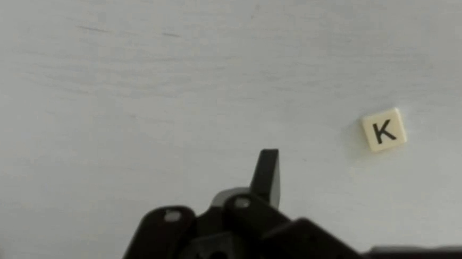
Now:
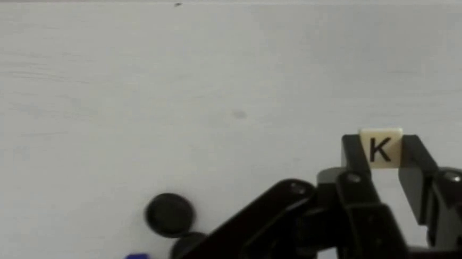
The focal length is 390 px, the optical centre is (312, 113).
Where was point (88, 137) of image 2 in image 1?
out of view
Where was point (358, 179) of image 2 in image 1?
on the gripper
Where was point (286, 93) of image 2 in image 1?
out of view
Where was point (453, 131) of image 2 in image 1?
[156, 111]
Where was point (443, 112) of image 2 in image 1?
[140, 85]
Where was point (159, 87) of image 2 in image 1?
out of view
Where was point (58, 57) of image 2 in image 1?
out of view
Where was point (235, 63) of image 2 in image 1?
out of view
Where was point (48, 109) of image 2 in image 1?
out of view
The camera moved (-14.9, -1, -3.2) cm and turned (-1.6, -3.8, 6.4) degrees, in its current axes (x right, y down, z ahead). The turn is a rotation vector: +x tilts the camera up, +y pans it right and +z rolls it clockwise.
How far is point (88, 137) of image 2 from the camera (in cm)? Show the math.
In image 1: out of view, so can't triangulate
Estimated depth ≈ 24.5 cm
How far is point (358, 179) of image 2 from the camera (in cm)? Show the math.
In image 1: it moves with the camera, so can't triangulate
Estimated depth ≈ 12.7 cm
